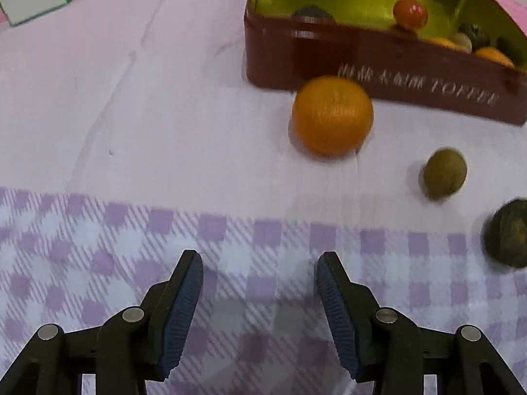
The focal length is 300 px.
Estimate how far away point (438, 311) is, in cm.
11.2
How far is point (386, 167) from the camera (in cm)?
14.7
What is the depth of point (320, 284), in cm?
11.3
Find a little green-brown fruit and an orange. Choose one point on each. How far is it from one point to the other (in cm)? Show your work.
Little green-brown fruit: pixel (444, 174), depth ≈ 12.7 cm
Orange: pixel (332, 116), depth ≈ 12.9 cm
Gap in the image plane ≈ 6.4 cm
Depth gap = 12.9 - 12.7 = 0.2 cm
Distance = sqrt(gap in the image plane^2 + depth gap^2) = sqrt(6.4^2 + 0.2^2) = 6.4 cm
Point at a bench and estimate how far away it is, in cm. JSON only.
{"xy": [62, 124], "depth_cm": 16.2}
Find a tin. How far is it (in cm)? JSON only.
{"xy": [397, 85], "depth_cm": 15.6}
